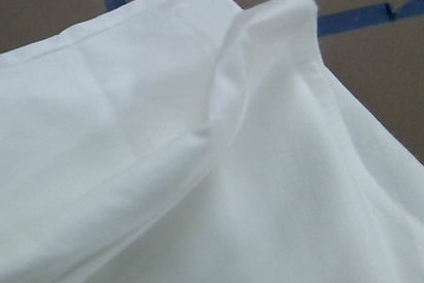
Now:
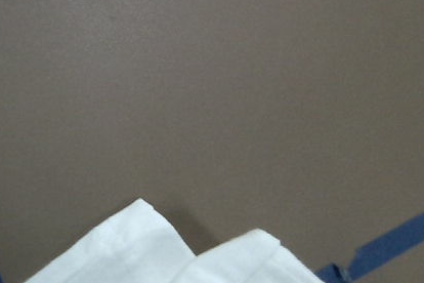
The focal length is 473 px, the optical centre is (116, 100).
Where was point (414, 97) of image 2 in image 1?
out of view
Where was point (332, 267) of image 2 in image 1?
[384, 4]
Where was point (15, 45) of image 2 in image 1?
out of view
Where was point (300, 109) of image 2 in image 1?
out of view
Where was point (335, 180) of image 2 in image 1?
out of view
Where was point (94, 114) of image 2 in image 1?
out of view
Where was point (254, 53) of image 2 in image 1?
out of view
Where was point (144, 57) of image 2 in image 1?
out of view
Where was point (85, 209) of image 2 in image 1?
out of view
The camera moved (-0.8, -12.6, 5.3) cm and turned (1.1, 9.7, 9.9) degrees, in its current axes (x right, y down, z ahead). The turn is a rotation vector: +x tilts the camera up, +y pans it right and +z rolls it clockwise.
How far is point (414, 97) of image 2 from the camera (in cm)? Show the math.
In image 1: out of view, so can't triangulate
Estimated depth ~ 21.7 cm
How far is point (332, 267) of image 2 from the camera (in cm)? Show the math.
In image 1: (384, 4)
Lens distortion: small
Corrected for the turn = (384, 4) rotated by (-1.1, -9.7, -9.9) degrees = (269, -15)
Disparity in y = -15 - 267 = -282 px
Pixels from centre = -15 - 100 = -115 px
Depth = (focal length * move down - pixels from centre * move ahead) / disparity = (473 * (-12.6) - (-115) * 5.3) / (-282) = (-5959.8 - (-609.5)) / (-282) = -5350.3 / (-282) = 19.0 cm
